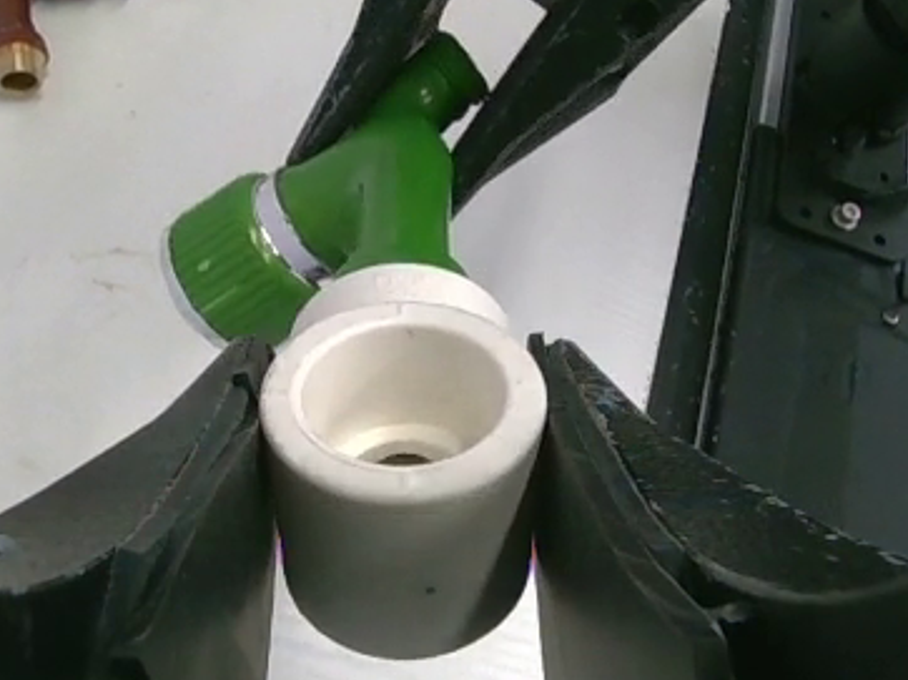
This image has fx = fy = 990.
Would a 5 cm slot accommodate the white pipe fitting at (402, 397) widthwise? Write 1 for yes and 0 for no.
1
What's the physical length of the white pipe fitting at (402, 397) in cm? Round it.
5
Which of the green faucet and the white pipe fitting at (402, 397) is at the greater distance from the camera?
green faucet
How much distance lies between the green faucet at (252, 252) and the white pipe fitting at (402, 397), point to point in cm? Round it.
10
